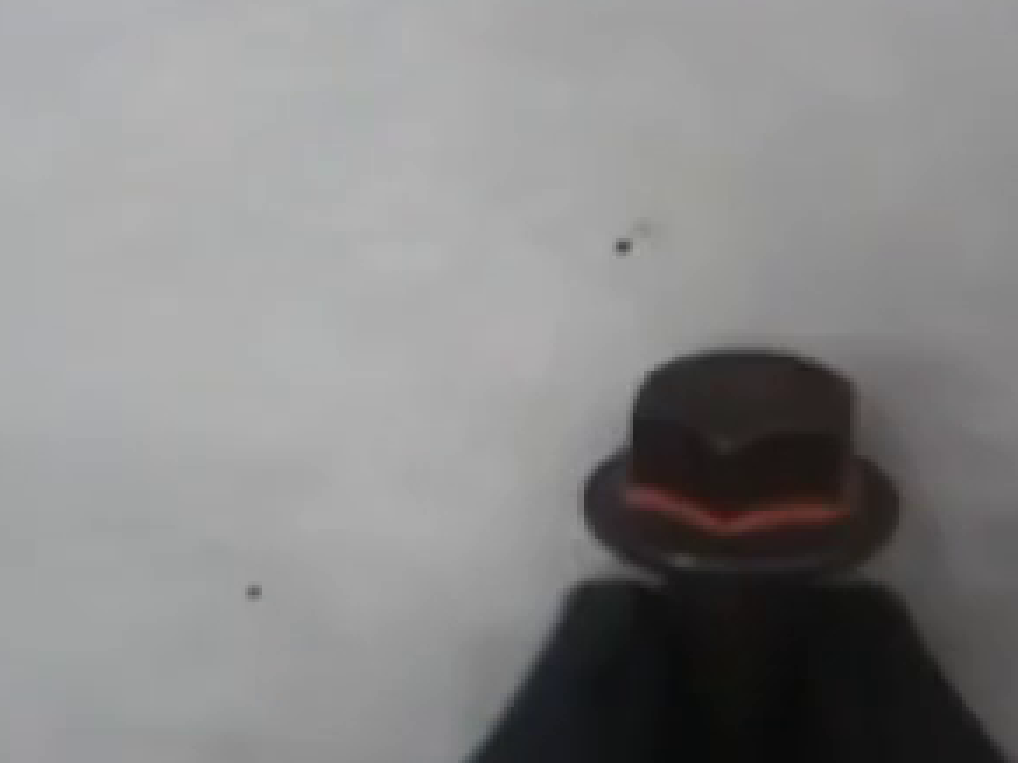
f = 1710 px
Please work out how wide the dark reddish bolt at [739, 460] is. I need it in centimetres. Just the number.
1.8
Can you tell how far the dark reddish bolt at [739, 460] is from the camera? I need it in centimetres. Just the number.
10.8
